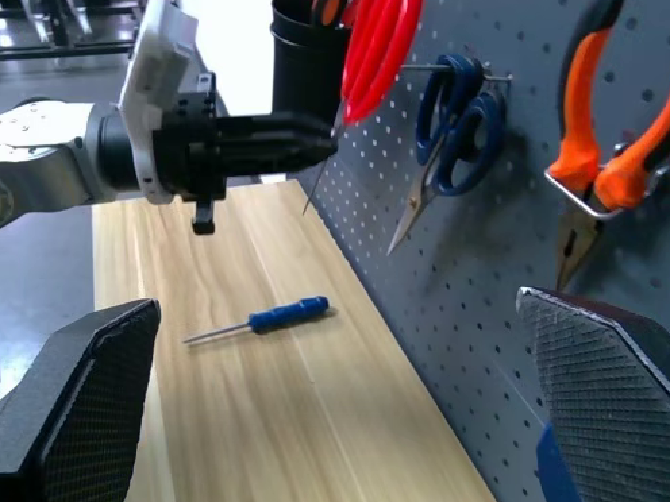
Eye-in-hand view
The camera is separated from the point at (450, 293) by 0.46 metres.
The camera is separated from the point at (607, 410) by 0.08 metres.
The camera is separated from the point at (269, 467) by 0.41 metres.
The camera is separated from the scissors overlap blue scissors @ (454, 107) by 0.35 metres.
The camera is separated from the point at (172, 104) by 0.31 metres.
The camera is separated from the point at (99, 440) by 0.07 metres.
